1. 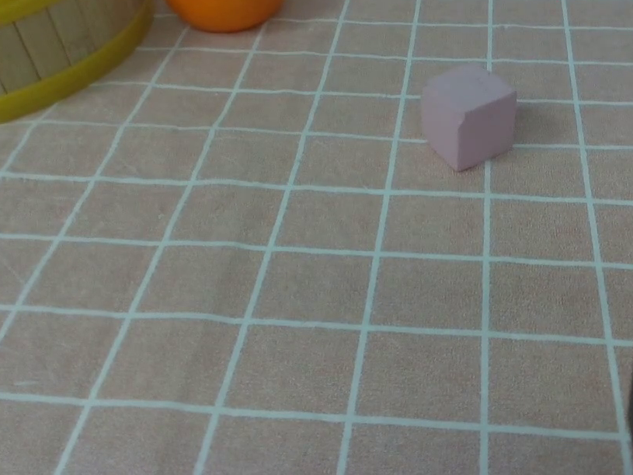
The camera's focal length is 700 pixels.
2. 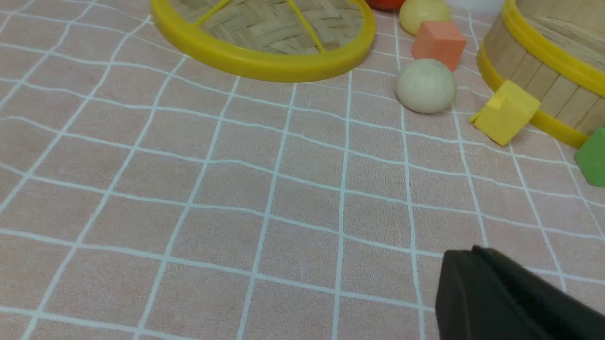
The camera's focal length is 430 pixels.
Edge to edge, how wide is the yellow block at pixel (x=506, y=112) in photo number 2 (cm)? 4.8
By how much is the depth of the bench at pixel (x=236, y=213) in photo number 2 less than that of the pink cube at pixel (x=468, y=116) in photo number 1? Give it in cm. 6.8
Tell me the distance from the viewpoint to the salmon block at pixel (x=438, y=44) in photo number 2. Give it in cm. 40.5
